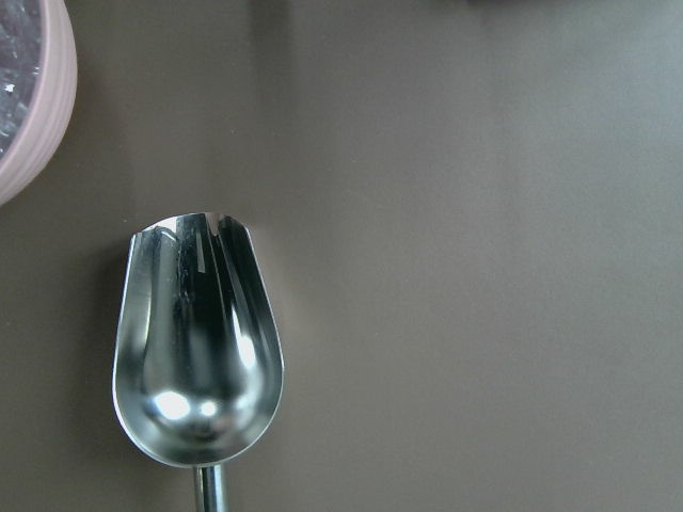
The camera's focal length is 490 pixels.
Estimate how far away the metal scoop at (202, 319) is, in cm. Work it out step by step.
Actual size ≈ 15.2 cm
Edges: (189, 466), (213, 213)
Apparent size = √((213 - 189)² + (466 - 213)²) = 254 px
Depth = focal length × actual size / apparent size = 490 × 15.2 / 254 = 29.3 cm
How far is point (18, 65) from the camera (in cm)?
26.0
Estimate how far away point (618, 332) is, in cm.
33.5
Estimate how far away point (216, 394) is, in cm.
29.7
